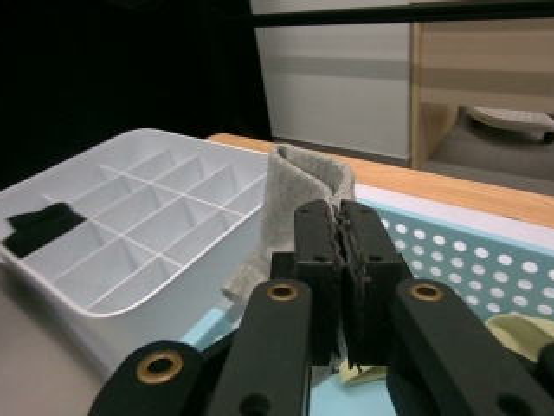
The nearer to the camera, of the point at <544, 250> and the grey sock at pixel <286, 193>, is the grey sock at pixel <286, 193>.
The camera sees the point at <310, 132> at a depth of 1.770 metres.
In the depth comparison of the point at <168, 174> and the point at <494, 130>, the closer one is the point at <168, 174>.
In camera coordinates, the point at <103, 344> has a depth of 0.291 metres.
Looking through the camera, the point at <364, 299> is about 0.075 metres away.
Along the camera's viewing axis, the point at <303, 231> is 0.092 metres out.
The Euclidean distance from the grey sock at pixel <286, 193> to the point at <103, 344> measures 0.222 metres.
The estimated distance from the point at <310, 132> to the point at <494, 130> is 0.905 metres.
